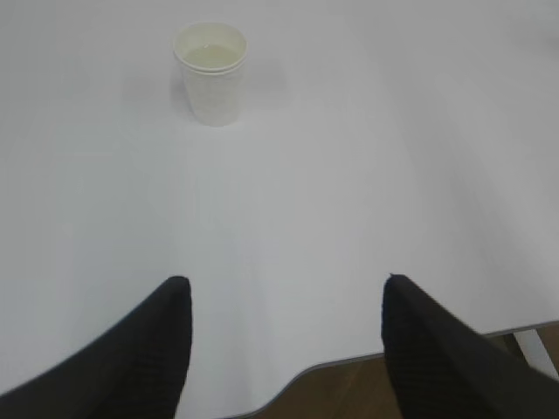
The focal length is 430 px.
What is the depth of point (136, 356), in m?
0.081
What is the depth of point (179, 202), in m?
0.404
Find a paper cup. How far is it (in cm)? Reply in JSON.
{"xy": [210, 72], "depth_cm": 39.3}
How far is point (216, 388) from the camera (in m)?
0.317
